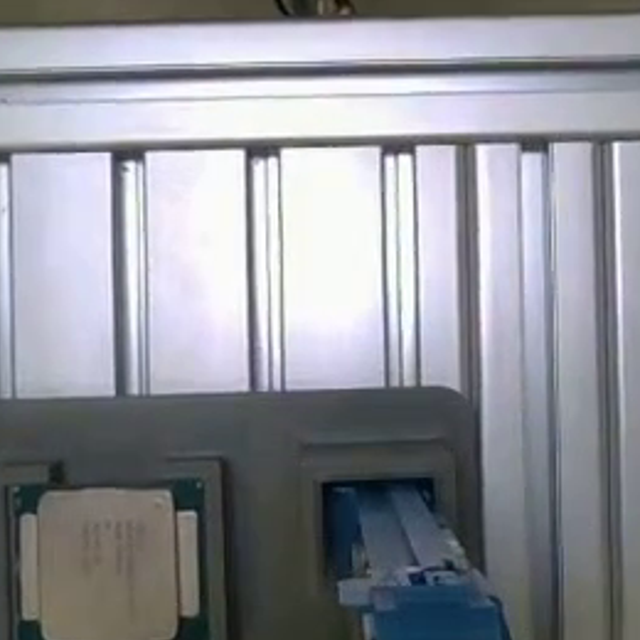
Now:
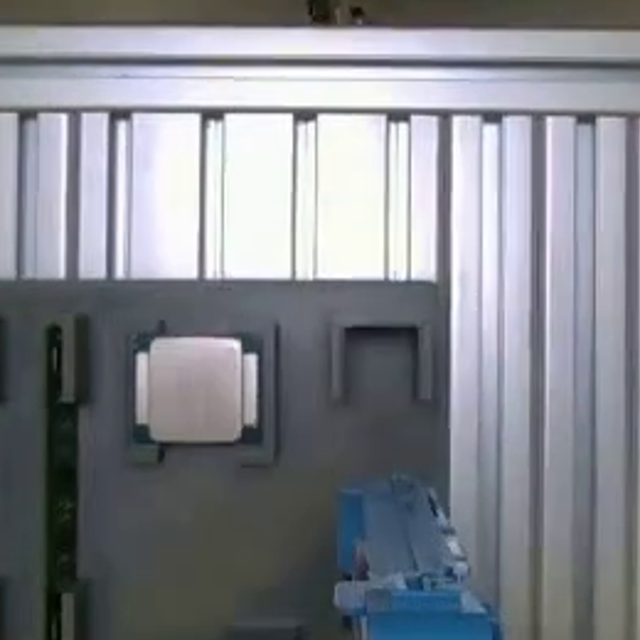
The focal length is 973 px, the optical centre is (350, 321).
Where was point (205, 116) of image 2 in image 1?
[118, 156]
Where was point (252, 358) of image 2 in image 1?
[189, 517]
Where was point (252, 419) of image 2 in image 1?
[193, 608]
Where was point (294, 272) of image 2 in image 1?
[253, 379]
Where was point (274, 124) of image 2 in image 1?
[218, 164]
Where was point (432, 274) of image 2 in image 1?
[452, 377]
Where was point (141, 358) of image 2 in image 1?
[27, 522]
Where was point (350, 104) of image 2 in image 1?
[328, 133]
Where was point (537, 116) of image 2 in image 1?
[599, 143]
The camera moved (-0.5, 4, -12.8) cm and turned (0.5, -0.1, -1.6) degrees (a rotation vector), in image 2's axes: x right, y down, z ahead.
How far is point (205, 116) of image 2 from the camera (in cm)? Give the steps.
In image 1: (118, 156)
Lens distortion: small
With the camera's turn undone = (118, 156) rotated by (-0.5, 0.1, 1.6) degrees = (125, 158)
Shift in x = 125 − 205 = -80 px
Pixels from centre = 125 − 350 = -225 px
Depth = (focal length × move right − pixels from centre × move ahead) ÷ shift = (973 × (-0.5) − (-225) × (-12.8)) ÷ (-80) = (-486.5 − 2880) ÷ (-80) = -3366.5 ÷ (-80) = 42.1 cm
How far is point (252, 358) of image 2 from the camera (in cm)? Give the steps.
In image 1: (189, 517)
Lens distortion: small
With the camera's turn undone = (189, 517) rotated by (-0.5, 0.1, 1.6) degrees = (185, 521)
Shift in y = 521 − 358 = 163 px
Pixels from centre = 521 − 321 = 200 px
Depth = (focal length × move down − pixels from centre × move ahead) ÷ shift = (973 × 4 − 200 × (-12.8)) ÷ 163 = (3892 − (-2560)) ÷ 163 = 6452 ÷ 163 = 39.6 cm
